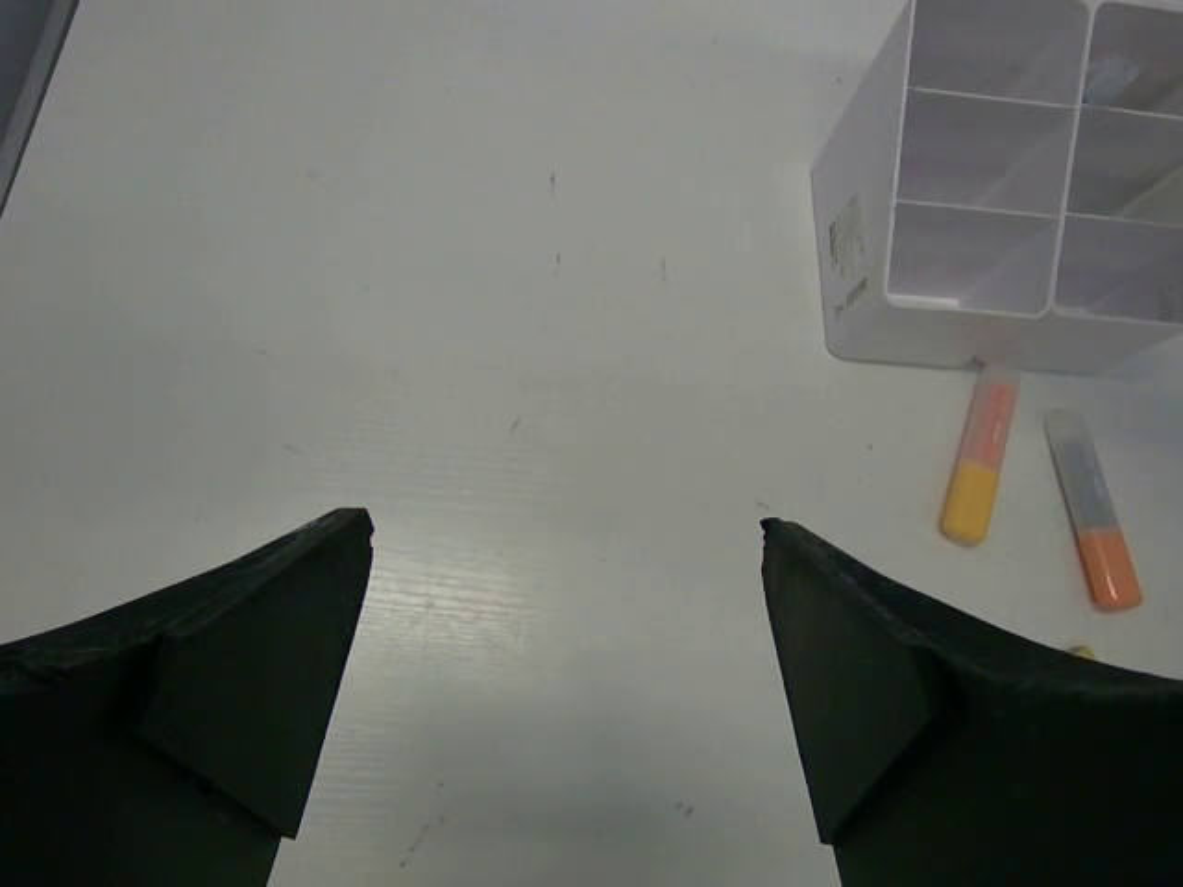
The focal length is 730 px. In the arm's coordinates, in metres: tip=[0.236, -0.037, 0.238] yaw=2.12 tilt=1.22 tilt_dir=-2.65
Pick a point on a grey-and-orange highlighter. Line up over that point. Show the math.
Grey-and-orange highlighter: pixel (1091, 509)
Going straight down, the gripper lands at: (509, 630)
Error right in the image ≈ 0.329 m
Error up in the image ≈ 0.072 m
Image right, in the arm's axes = (cos(yaw), sin(yaw)) = (cos(2.12), sin(2.12)) = (-0.522, 0.853)
Image up, in the arm's axes = (-sin(yaw), cos(yaw)) = (-0.853, -0.522)
Move = error right · image right + error up · image up = 0.329 · (-0.522, 0.853) + 0.072 · (-0.853, -0.522) = (-0.233, 0.243) m
Target = tip + move = (0.236, -0.037) + (-0.233, 0.243) = (0.003, 0.206) m
Length of the move = √((-0.233)² + 0.243²) = 0.337 m
Lined up to begin with (within 0.02 m)? 0.337 ≥ 0.02, so no
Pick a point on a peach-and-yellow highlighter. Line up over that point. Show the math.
Peach-and-yellow highlighter: pixel (978, 464)
Going straight down, the gripper lands at: (509, 630)
Error right in the image ≈ 0.261 m
Error up in the image ≈ 0.095 m
Image right, in the arm's axes = (cos(yaw), sin(yaw)) = (cos(2.12), sin(2.12)) = (-0.522, 0.853)
Image up, in the arm's axes = (-sin(yaw), cos(yaw)) = (-0.853, -0.522)
Move = error right · image right + error up · image up = 0.261 · (-0.522, 0.853) + 0.095 · (-0.853, -0.522) = (-0.217, 0.173) m
Target = tip + move = (0.236, -0.037) + (-0.217, 0.173) = (0.019, 0.136) m
Length of the move = √((-0.217)² + 0.173²) = 0.278 m
Lined up to begin with (within 0.02 m)? 0.278 ≥ 0.02, so no
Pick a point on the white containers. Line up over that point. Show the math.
White containers: pixel (860, 243)
Going straight down, the gripper lands at: (509, 630)
Error right in the image ≈ 0.178 m
Error up in the image ≈ 0.203 m
Image right, in the arm's axes = (cos(yaw), sin(yaw)) = (cos(2.12), sin(2.12)) = (-0.522, 0.853)
Image up, in the arm's axes = (-sin(yaw), cos(yaw)) = (-0.853, -0.522)
Move = error right · image right + error up · image up = 0.178 · (-0.522, 0.853) + 0.203 · (-0.853, -0.522) = (-0.266, 0.046) m
Target = tip + move = (0.236, -0.037) + (-0.266, 0.046) = (-0.030, 0.009) m
Length of the move = √((-0.266)² + 0.046²) = 0.270 m
Lined up to begin with (within 0.02 m)? 0.270 ≥ 0.02, so no
